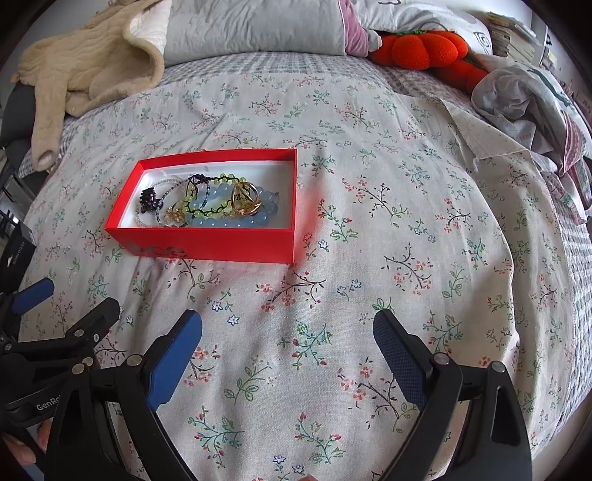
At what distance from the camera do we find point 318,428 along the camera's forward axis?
0.14m

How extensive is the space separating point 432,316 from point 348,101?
37.4 cm

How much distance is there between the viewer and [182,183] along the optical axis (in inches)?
8.33

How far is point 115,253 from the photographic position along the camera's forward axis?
0.22 meters

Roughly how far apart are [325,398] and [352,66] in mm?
666

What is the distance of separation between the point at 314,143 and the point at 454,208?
0.21 m

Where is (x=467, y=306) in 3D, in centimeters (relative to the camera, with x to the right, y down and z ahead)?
(17.9, 5.7, 17.2)

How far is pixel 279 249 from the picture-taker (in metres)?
0.19

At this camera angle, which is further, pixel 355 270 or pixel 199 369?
pixel 355 270

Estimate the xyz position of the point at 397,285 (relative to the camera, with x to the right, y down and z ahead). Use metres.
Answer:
(0.100, 0.032, 0.192)

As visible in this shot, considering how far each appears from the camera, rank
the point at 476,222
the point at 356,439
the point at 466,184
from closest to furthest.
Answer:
the point at 356,439 < the point at 476,222 < the point at 466,184

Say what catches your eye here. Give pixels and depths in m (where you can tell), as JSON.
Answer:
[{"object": "beige fleece garment", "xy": [81, 70]}, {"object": "black hair clip", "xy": [149, 199], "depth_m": 0.187}, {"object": "red box", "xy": [221, 241], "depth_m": 0.176}, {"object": "green bead bracelet", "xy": [210, 197]}, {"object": "orange pumpkin plush", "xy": [425, 50]}, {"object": "grey pillow", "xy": [255, 26]}]

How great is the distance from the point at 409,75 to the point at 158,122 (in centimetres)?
66.9

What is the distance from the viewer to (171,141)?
32.8 centimetres

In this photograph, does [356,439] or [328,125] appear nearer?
[356,439]

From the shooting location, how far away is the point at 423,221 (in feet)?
0.74

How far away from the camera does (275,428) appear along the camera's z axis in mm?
135

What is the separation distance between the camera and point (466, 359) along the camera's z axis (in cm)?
14.2
